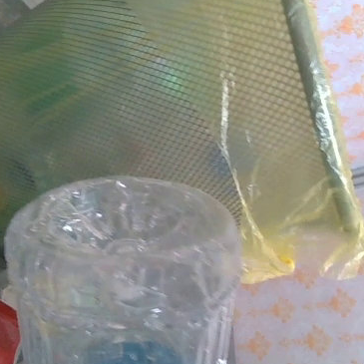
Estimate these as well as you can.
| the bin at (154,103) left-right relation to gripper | left |
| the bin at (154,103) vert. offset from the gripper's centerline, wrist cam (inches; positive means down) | -1.3 |
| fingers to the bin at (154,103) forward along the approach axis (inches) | 5.8 |
